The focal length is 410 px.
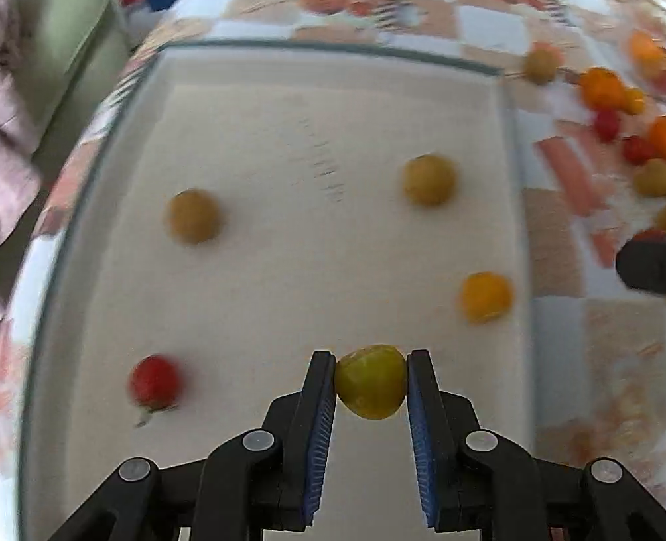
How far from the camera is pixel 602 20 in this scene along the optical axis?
0.976 feet

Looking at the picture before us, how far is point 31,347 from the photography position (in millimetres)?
143

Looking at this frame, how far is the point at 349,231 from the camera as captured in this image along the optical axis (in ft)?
0.65

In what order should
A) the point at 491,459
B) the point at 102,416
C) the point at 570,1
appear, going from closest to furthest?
1. the point at 491,459
2. the point at 102,416
3. the point at 570,1

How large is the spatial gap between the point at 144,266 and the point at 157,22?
4.746 feet

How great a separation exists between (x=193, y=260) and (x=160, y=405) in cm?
7.2

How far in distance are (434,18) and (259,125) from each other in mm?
179

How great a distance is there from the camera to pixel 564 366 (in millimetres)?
172

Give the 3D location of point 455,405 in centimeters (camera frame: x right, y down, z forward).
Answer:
(2.8, 3.2, 8.8)

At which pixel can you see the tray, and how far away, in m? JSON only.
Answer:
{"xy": [103, 176], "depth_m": 0.184}

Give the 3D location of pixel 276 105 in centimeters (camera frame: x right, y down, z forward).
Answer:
(-3.5, -9.8, 23.0)

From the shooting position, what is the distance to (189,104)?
232mm

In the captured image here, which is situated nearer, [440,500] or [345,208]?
[440,500]

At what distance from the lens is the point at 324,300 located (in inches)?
7.23

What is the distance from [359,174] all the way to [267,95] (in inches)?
3.27

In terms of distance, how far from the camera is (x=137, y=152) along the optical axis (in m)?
0.21

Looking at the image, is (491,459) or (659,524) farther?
(491,459)

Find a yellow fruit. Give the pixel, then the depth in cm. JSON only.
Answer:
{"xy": [371, 383], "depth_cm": 11.0}

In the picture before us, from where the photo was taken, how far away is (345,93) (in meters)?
0.23
